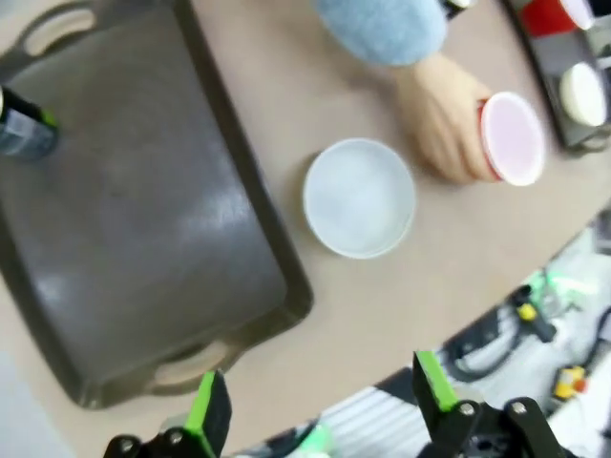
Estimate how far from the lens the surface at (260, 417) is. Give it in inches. I'd say 14.2 inches.
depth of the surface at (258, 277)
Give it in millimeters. Depth: 339 millimeters.
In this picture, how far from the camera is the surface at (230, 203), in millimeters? That's 323 millimeters.
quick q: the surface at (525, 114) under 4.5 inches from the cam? No
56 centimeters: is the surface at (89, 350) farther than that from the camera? No
